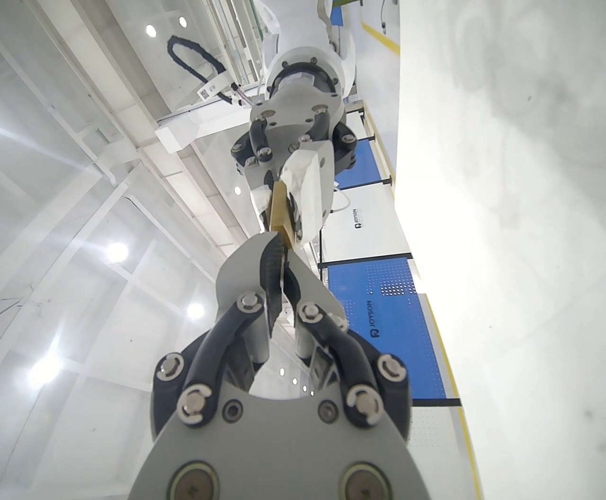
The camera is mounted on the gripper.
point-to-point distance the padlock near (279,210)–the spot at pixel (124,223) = 3.20 m
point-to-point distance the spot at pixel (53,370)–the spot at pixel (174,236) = 2.06 m
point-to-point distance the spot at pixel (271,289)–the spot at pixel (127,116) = 3.61 m
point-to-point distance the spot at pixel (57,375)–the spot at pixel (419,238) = 2.93 m
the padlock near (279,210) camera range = 0.13 m
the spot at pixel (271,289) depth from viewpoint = 0.11 m
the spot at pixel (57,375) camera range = 1.84 m
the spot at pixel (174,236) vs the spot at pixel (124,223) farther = the spot at pixel (174,236)
